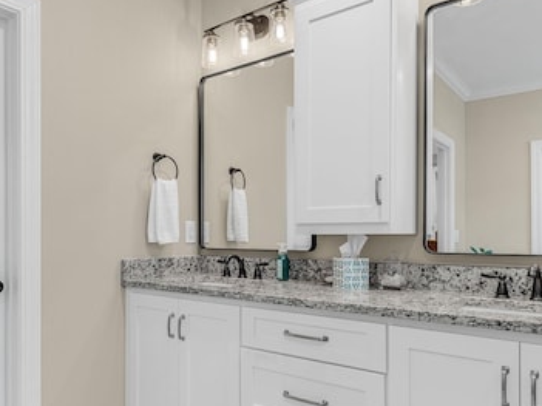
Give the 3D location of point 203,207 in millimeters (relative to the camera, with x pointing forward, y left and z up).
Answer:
(2709, 399, -32)

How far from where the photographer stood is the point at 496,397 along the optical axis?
130 cm

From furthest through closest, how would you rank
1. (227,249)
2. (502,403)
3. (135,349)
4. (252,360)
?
(227,249) → (135,349) → (252,360) → (502,403)

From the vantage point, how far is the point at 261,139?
8.21 feet

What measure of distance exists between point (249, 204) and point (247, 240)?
19 cm

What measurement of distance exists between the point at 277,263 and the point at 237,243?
30cm

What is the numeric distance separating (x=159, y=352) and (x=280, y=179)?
102 centimetres

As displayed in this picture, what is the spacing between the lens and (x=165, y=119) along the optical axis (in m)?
2.57

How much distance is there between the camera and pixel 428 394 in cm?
140

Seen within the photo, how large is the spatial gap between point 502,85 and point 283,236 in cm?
114

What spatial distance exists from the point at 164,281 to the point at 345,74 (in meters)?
1.19

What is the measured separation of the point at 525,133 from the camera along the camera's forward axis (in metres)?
1.87

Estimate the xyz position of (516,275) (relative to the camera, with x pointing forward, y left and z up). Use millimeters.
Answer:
(1819, -913, -278)

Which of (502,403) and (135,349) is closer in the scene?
(502,403)

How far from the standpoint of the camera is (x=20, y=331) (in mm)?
1834

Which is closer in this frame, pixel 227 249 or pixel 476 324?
pixel 476 324

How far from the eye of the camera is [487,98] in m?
1.97

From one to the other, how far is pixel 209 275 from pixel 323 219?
0.84m

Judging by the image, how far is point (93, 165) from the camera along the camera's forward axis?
2191mm

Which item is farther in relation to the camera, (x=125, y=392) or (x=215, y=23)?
(x=215, y=23)

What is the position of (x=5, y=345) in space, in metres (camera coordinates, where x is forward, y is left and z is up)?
(1.86, 1.11, -0.59)

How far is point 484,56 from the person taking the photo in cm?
198

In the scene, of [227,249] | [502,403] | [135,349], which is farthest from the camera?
[227,249]
